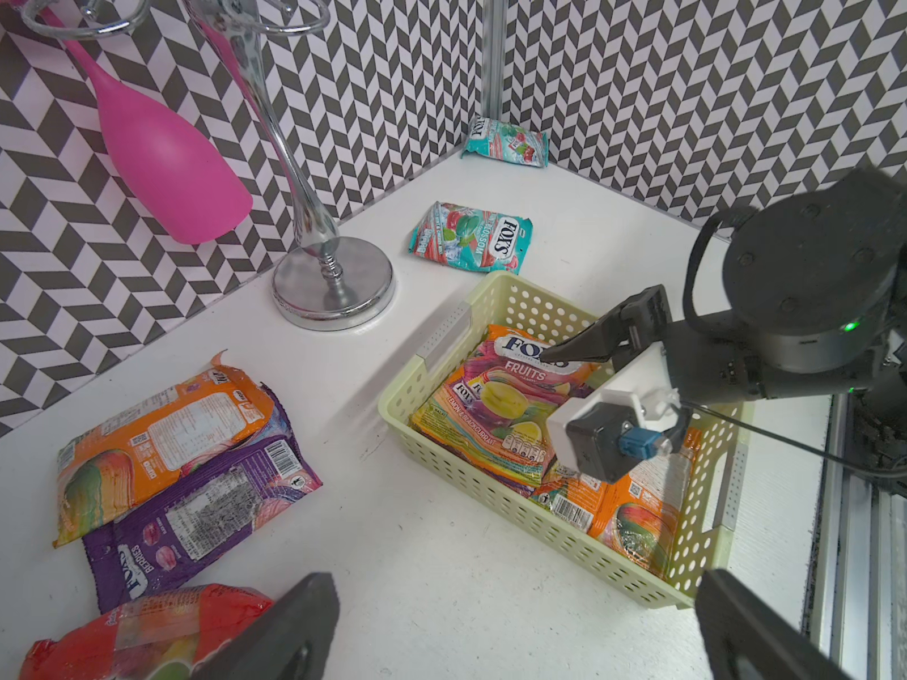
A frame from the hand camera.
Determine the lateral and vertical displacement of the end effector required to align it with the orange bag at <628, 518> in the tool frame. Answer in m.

Right: 0.117 m / down: 0.181 m

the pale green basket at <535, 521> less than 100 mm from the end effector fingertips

No

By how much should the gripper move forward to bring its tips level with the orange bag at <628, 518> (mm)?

183 mm

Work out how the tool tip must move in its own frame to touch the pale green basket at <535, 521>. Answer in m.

Right: 0.033 m / down: 0.163 m / forward: 0.163 m

